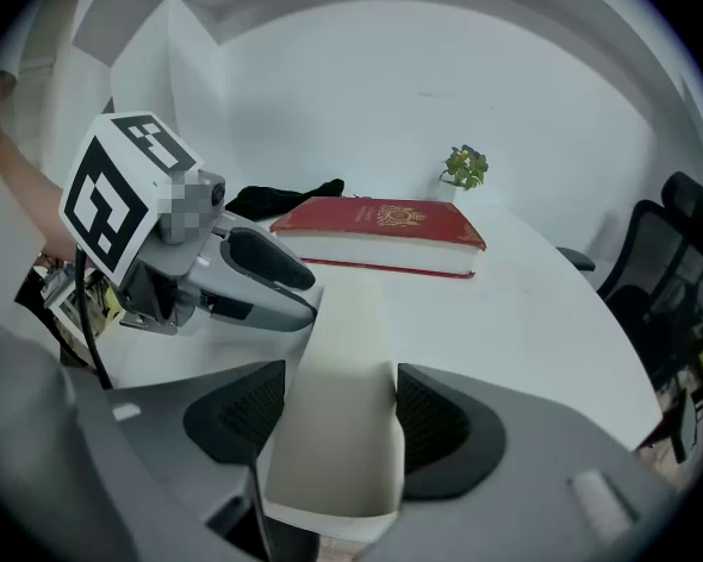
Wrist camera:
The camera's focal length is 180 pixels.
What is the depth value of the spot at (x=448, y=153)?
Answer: 38.3cm
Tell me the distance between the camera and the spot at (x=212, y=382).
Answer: 5.4cm
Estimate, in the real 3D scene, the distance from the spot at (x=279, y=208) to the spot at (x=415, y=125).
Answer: 40.2cm
